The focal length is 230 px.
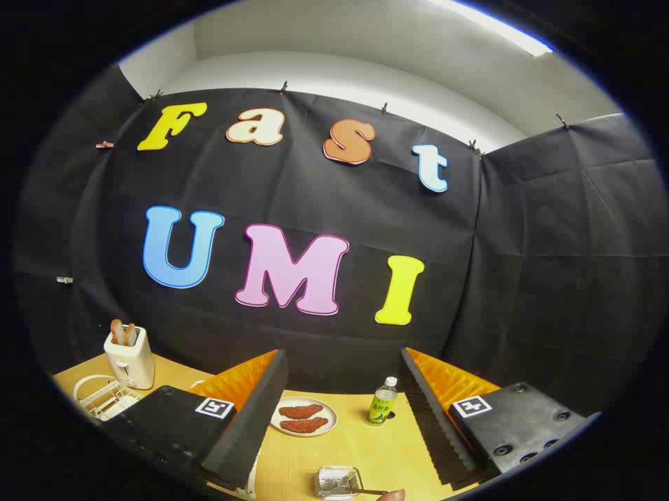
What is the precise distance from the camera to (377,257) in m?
0.814

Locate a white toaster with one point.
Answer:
(130,358)

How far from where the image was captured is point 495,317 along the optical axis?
0.719 metres

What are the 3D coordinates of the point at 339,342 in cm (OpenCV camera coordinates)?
(1.3, 37.4, 74.8)

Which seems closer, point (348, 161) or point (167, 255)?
point (167, 255)

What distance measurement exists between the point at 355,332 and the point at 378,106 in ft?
3.908

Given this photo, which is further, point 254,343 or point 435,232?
point 435,232

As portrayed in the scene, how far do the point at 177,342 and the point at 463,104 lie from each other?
2.237 meters

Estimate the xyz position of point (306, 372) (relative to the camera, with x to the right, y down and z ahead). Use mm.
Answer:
(-106, 501, 708)

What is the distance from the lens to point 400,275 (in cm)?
82.8

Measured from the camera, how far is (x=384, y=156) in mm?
863

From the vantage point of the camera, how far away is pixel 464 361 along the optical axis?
760mm

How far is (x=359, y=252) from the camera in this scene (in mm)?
800

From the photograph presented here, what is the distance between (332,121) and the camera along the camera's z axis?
822 millimetres

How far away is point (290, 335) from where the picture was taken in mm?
713

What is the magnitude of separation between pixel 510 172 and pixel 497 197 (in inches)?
6.64

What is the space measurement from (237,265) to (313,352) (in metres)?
0.426

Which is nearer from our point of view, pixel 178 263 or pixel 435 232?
pixel 178 263
